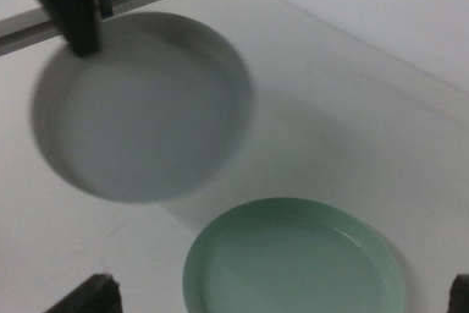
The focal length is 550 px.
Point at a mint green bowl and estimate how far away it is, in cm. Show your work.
Position in the image: (296, 291)
Endpoints: (183, 290), (403, 290)
Apparent size = 403 - 183 = 220 px
True size: about 17.9 cm
Distance from the camera = focal length * true size / apparent size = 550 * 17.9 / 220 = 44.8 cm
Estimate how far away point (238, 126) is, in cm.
46.1
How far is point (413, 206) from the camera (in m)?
0.545
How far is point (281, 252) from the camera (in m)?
0.493
